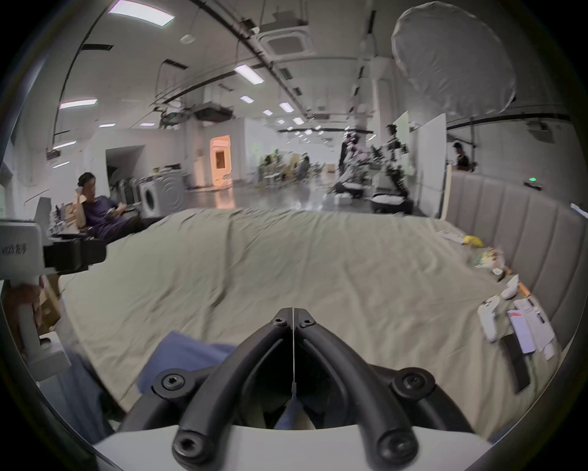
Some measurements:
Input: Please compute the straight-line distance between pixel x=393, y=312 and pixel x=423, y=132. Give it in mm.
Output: 3732 mm.
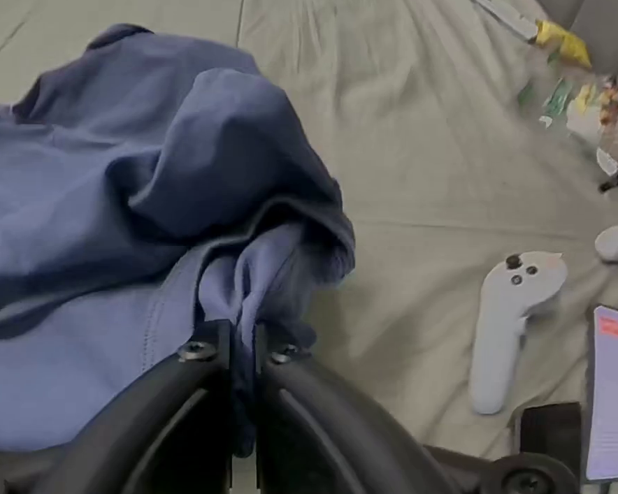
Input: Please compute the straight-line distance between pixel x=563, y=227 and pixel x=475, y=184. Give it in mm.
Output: 113 mm.
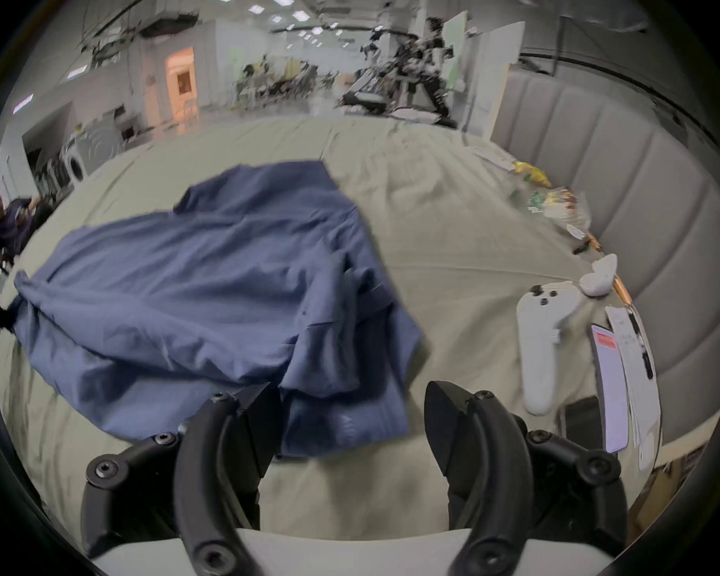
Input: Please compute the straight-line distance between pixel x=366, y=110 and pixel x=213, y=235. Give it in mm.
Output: 3729 mm.
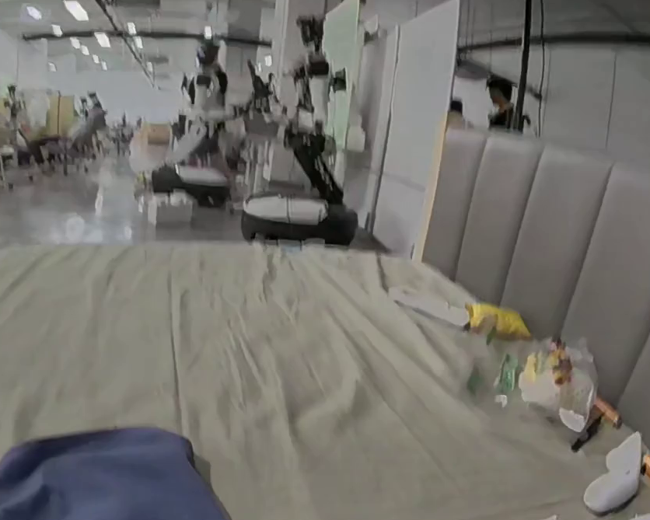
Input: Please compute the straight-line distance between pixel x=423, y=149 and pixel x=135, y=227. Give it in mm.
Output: 2110 mm.
